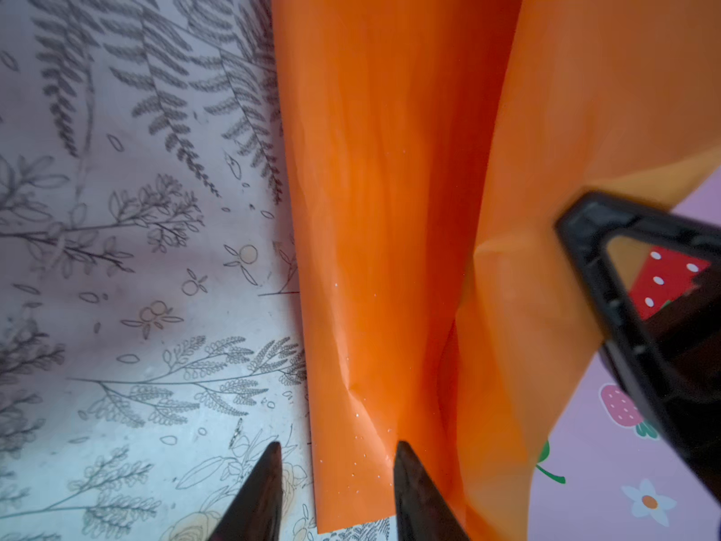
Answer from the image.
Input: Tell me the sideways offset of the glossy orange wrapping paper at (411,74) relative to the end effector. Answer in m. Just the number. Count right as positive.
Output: 0.034
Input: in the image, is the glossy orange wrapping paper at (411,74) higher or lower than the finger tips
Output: higher
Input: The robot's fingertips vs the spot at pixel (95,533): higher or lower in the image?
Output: higher
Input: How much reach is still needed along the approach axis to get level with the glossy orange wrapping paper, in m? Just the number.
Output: 0.101
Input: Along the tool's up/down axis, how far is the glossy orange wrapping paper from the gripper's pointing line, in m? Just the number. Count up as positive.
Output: 0.106
